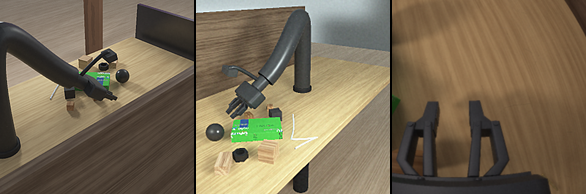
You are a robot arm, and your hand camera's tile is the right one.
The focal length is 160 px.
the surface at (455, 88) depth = 0.17 metres
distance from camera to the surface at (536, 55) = 0.21 metres
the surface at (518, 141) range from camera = 0.18 metres
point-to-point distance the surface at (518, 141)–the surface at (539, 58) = 0.11 metres
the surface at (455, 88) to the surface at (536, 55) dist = 0.12 metres
